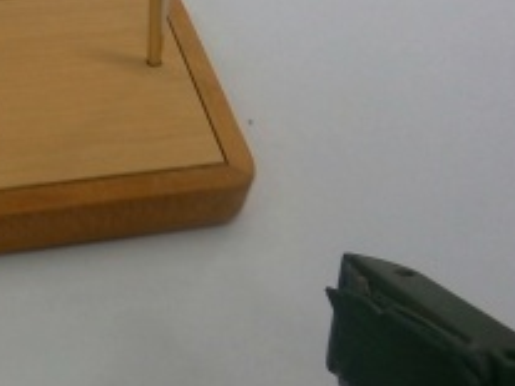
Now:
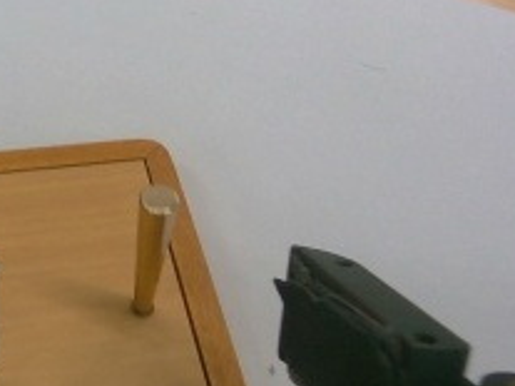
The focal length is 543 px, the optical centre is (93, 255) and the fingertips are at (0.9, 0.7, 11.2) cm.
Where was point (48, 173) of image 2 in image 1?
out of view
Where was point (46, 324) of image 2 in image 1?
[81, 71]
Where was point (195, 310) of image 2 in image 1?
[191, 63]
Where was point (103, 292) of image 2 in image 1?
[125, 55]
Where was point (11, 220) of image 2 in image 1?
[58, 19]
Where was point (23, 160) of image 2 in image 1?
out of view
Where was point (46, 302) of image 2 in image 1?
[82, 60]
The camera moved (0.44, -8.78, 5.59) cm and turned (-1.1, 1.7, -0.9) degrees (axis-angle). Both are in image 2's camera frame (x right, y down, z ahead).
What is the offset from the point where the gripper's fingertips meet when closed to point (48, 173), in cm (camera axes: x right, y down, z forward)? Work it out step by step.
In image 1: out of view, so can't triangulate
Depth by eye ≈ 16.4 cm
Right of the camera = (x - centre x) * depth / focal length = (48 - 93) * 16.4 / 543 = -1.4 cm
Down from the camera = (y - centre y) * depth / focal length = (173 - 255) * 16.4 / 543 = -2.5 cm
Offset = (right, down, depth) - fingertips = (-1.4, -2.5, 16.4) - (0.9, 0.7, 11.2) = (-2.3, -3.2, 5.2) cm
Would the fingertips close on that exact spot? no
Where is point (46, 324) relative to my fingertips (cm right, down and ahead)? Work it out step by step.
In image 1: (81, 71)
Lens distortion: small
Without the rotation = (81, 71) rotated by (1.1, -1.7, 0.9) degrees = (68, 59)
Parallax in y = 59 - 324 = -265 px
Pixels from centre = 59 - 255 = -196 px
Depth = (focal length * move down - pixels from centre * move ahead) / parallax = (543 * (-8.78) - (-196) * 5.59) / (-265) = (-4767.54 - (-1095.64)) / (-265) = -3671.9 / (-265) = 13.9 cm
Right of the camera = (x - centre x) * depth / focal length = (46 - 93) * 13.9 / 543 = -1.2 cm
Down from the camera = (y - centre y) * depth / focal length = (324 - 255) * 13.9 / 543 = 1.8 cm
Offset = (right, down, depth) - fingertips = (-1.2, 1.8, 13.9) - (0.9, 0.7, 11.2) = (-2.1, 1.1, 2.7) cm
Would the fingertips close on that exact spot? no
